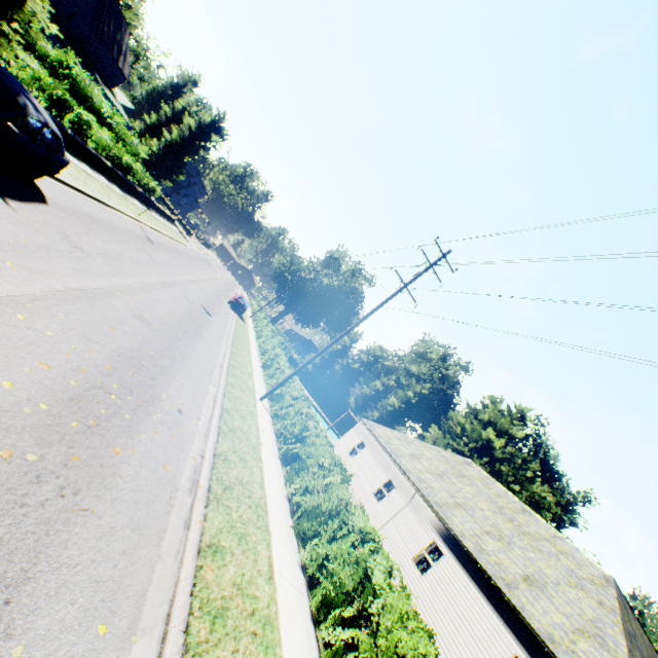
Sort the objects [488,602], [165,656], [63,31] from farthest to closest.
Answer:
[63,31] → [488,602] → [165,656]

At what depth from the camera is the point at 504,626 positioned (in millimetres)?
11805

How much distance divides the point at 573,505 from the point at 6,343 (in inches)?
3387

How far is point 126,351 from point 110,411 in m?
2.30

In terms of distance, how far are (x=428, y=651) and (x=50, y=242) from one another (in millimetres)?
10943

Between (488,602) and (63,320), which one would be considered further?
(488,602)

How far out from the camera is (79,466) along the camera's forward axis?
13.4ft

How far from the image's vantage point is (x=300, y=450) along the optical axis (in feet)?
36.9

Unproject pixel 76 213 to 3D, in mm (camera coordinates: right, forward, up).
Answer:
(-8283, 10797, 3796)

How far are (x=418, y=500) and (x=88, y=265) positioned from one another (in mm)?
18420

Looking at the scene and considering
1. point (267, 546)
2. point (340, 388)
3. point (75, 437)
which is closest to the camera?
point (75, 437)

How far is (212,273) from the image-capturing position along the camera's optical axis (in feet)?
139

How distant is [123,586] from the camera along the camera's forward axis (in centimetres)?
355

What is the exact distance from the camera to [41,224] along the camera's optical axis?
25.8ft

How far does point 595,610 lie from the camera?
12.7m

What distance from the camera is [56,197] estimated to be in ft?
33.1

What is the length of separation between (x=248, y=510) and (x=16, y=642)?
4709 millimetres

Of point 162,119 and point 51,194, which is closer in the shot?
point 51,194

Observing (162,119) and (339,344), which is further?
(162,119)

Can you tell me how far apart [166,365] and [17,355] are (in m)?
4.28

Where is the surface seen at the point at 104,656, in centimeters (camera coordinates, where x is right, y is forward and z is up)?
(-201, 295, -293)

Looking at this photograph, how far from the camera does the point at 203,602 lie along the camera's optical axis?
165 inches

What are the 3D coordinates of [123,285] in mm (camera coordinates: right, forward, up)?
(-6244, 10016, 1330)
